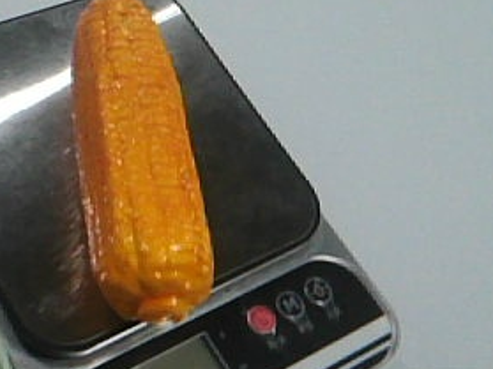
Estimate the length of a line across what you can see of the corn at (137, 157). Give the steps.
Actual span ~ 4.0 cm
Edge pixels: (80, 166), (191, 149)
Span in the image = sqrt((191 - 80)**2 + (166 - 149)**2) = 112 px
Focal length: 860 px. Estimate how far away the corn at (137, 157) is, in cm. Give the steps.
Depth = focal length * actual span / span in the image = 860 * 4.0 / 112 = 30.7 cm
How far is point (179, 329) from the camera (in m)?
0.33
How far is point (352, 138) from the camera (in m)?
0.42
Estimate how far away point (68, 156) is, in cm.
33.5
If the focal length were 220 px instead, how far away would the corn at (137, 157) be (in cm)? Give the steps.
Depth = focal length * actual span / span in the image = 220 * 4.0 / 112 = 7.9 cm
